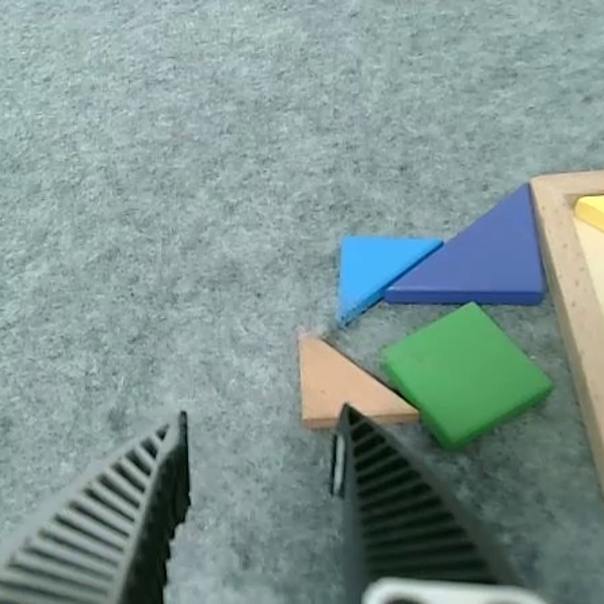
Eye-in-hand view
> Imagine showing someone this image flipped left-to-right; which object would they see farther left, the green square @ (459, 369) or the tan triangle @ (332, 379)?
the green square
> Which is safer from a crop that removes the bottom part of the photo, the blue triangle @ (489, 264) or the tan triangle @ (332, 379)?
the blue triangle
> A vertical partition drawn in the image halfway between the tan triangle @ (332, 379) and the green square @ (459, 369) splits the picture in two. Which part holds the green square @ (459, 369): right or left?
right
